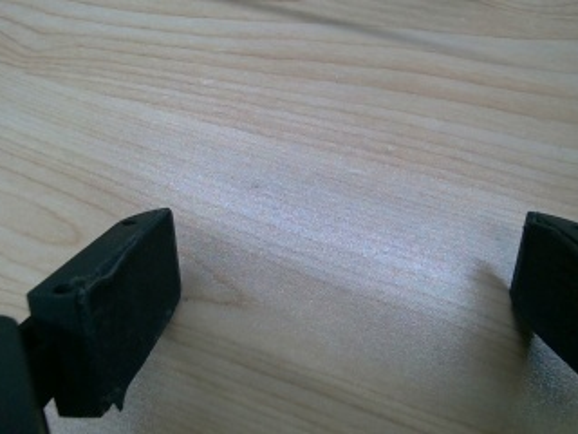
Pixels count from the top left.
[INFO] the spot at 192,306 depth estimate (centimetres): 10.1
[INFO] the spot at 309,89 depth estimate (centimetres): 13.1
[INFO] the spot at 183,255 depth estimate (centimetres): 10.7
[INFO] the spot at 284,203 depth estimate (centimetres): 11.2
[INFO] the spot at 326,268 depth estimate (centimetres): 10.3
